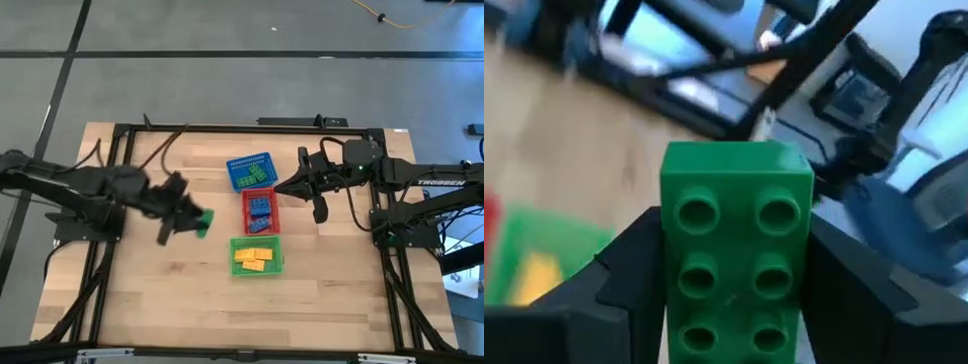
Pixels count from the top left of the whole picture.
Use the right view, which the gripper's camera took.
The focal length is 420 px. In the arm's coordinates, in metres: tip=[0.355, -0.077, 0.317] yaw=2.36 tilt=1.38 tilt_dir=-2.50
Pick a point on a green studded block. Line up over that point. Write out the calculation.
Green studded block: pixel (734, 258)
Going straight down, the gripper lands at: (735, 228)
Gap right in the image ~ -0.006 m
Gap up in the image ~ -0.019 m
Image right, in the arm's axes = (cos(yaw), sin(yaw)) = (cos(2.36), sin(2.36)) = (-0.710, 0.704)
Image up, in the arm's axes = (-sin(yaw), cos(yaw)) = (-0.704, -0.710)
Move = gap right * image right + gap up * image up = -0.006 * (-0.710, 0.704) + (-0.019) * (-0.704, -0.710) = (0.018, 0.009) m
Target = tip + move = (0.355, -0.077) + (0.018, 0.009) = (0.373, -0.068) m
Distance to move = sqrt(0.018**2 + 0.009**2) = 0.02012 m
Lined up already (within 0.02 m)? 0.02012 >= 0.02, so no
